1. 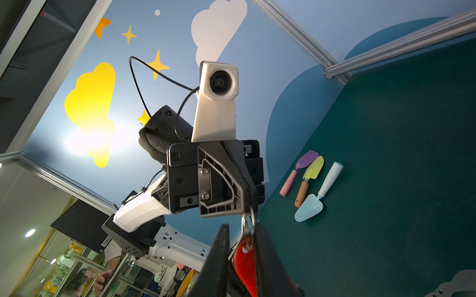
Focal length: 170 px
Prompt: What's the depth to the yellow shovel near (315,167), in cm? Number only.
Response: 57.6

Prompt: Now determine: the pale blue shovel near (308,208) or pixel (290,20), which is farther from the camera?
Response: pixel (290,20)

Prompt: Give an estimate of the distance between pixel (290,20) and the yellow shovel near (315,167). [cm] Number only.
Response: 55.5

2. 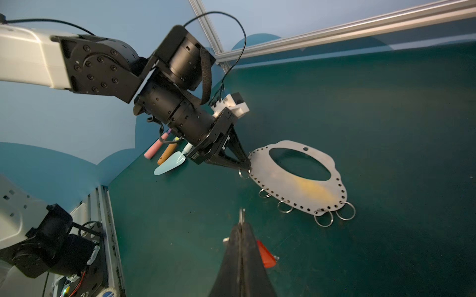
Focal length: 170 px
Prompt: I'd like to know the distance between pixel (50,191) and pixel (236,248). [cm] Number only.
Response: 78.9

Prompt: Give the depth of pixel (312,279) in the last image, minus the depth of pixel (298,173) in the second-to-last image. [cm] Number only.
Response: -45.9

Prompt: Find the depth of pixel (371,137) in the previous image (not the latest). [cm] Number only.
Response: 45.9

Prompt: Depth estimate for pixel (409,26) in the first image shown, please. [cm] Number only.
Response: 43.6

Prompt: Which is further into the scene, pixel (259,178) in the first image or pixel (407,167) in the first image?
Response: pixel (407,167) in the first image

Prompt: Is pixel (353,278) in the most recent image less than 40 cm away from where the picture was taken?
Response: Yes.

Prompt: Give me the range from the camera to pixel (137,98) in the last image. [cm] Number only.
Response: 23.5

